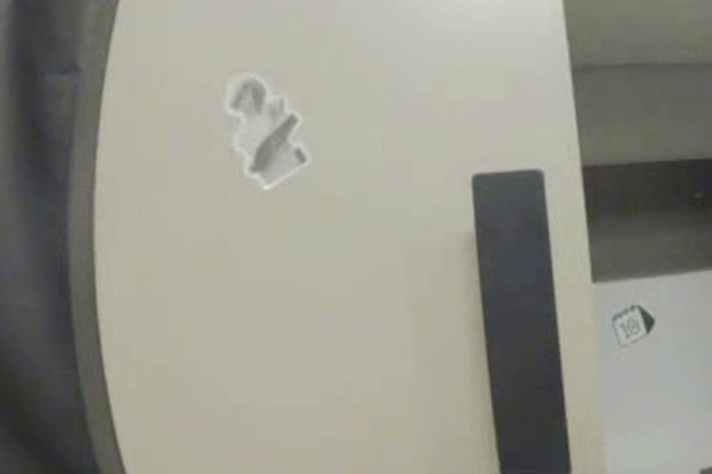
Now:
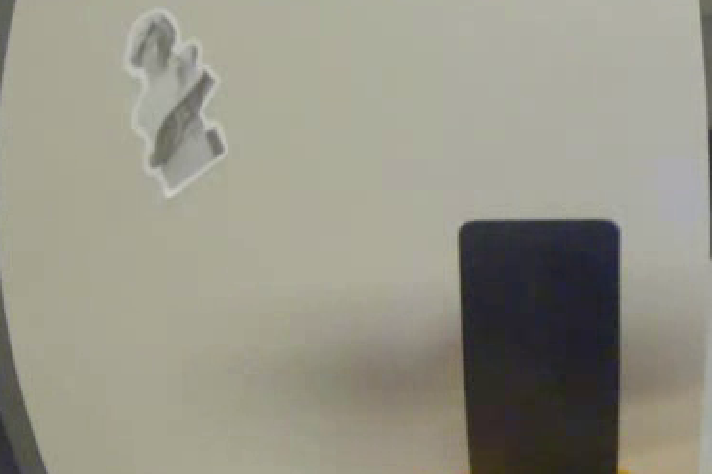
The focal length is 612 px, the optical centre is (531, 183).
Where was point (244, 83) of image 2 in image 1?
[328, 123]
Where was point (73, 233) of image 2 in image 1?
[217, 215]
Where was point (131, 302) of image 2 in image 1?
[256, 254]
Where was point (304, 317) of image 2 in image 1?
[367, 254]
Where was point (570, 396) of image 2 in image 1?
[511, 261]
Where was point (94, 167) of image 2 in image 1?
[232, 175]
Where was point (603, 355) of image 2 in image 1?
[526, 238]
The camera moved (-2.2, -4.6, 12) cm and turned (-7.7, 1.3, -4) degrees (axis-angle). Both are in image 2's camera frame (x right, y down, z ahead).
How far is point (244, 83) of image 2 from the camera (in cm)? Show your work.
In image 1: (328, 123)
Lens distortion: too large to triangulate
Depth by eye: about 15.4 cm
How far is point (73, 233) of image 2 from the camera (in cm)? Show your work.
In image 1: (217, 215)
Lens distortion: too large to triangulate
Depth by eye: about 14.6 cm
